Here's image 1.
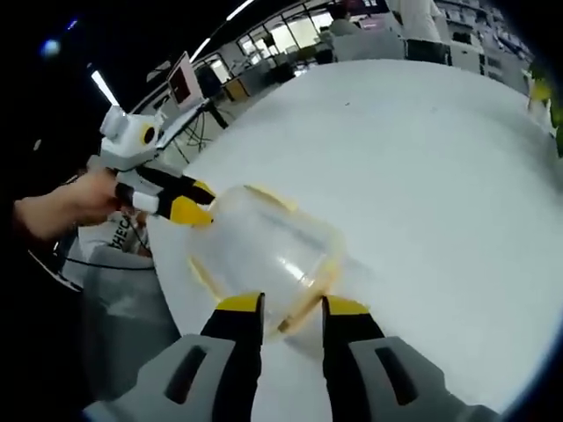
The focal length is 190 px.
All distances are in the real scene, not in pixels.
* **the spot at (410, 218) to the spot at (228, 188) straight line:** 33.7 centimetres
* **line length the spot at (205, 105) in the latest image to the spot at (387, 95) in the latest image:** 61.5 centimetres
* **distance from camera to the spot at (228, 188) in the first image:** 37.8 centimetres
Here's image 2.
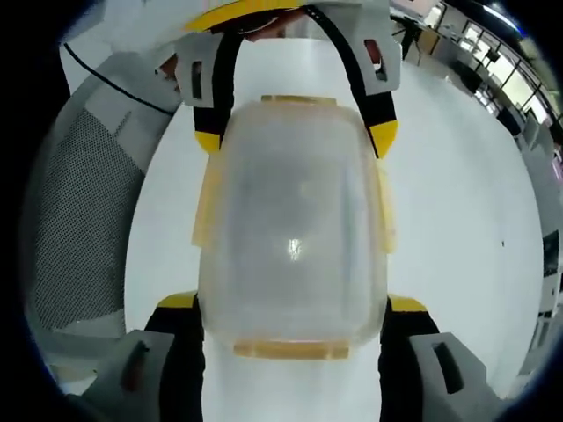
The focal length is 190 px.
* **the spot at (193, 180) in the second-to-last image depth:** 23.4 centimetres
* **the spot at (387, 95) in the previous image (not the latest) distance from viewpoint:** 35.6 centimetres
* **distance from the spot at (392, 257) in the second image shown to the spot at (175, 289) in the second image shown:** 22.1 centimetres
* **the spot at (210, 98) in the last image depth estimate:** 8.8 centimetres
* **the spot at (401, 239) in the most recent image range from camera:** 16.6 centimetres
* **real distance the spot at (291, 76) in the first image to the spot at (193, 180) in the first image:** 509.8 centimetres
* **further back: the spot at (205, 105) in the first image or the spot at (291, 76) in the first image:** The spot at (291, 76) in the first image
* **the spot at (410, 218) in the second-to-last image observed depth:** 18.2 centimetres
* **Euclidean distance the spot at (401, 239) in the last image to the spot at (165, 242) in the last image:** 24.8 centimetres
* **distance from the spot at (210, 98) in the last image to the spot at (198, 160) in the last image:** 12.4 centimetres
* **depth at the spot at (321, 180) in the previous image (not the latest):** 27.5 centimetres
